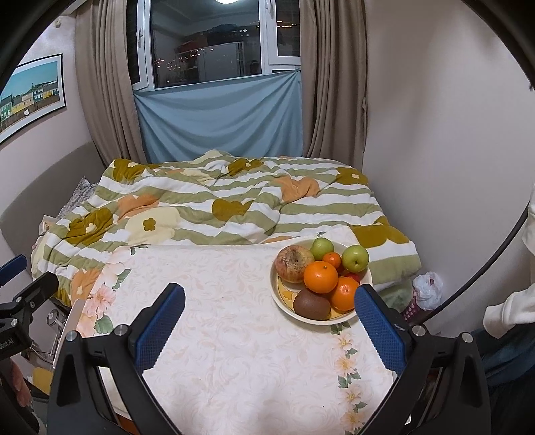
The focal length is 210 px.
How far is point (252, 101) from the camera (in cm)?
129.6
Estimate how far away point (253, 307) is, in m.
0.36
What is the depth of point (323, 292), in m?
0.31
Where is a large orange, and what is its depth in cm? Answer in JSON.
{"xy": [320, 276], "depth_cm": 31.3}
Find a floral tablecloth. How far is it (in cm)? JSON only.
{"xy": [233, 334], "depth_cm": 31.6}
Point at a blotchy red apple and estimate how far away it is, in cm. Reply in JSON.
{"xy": [294, 263], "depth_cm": 35.8}
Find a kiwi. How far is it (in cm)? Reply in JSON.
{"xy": [311, 305], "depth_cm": 30.9}
